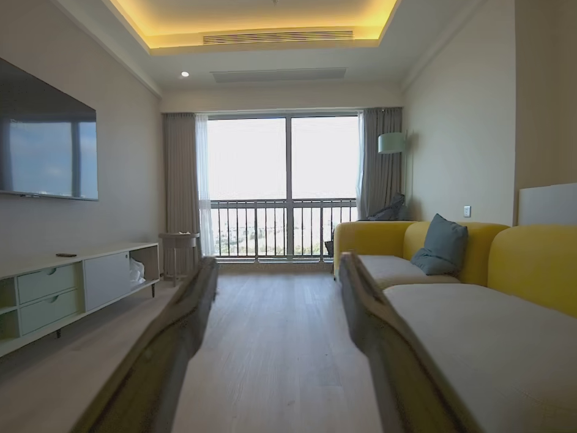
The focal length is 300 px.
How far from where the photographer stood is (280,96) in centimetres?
358.4

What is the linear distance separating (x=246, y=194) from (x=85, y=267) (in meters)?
2.246

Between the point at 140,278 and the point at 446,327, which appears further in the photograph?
the point at 140,278

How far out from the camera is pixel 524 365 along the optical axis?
2.465ft

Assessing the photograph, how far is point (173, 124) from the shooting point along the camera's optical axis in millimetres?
3535

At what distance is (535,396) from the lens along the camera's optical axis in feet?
2.117

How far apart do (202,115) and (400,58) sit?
2.270m

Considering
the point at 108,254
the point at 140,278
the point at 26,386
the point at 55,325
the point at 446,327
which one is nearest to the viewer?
the point at 446,327

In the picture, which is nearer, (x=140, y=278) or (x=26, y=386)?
(x=26, y=386)

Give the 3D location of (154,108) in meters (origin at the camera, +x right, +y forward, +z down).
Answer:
(-1.510, 3.336, -1.214)

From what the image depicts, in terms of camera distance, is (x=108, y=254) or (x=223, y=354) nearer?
(x=223, y=354)

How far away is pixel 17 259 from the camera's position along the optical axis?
1643mm

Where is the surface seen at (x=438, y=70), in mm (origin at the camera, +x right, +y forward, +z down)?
(1342, 2732, -1304)

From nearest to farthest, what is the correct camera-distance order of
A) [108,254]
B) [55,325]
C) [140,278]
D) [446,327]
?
[446,327], [55,325], [108,254], [140,278]

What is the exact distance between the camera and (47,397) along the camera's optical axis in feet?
3.876

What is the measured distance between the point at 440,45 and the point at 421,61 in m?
0.348

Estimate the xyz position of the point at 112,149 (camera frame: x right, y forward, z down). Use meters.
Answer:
(-1.533, 2.566, -0.587)

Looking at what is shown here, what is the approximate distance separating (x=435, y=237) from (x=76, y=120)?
2542mm

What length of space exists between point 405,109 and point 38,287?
11.888 feet

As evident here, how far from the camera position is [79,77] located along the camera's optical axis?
2.149m

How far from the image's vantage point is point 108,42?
244.6 centimetres

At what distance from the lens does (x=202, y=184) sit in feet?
11.865

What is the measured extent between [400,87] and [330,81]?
2.640ft
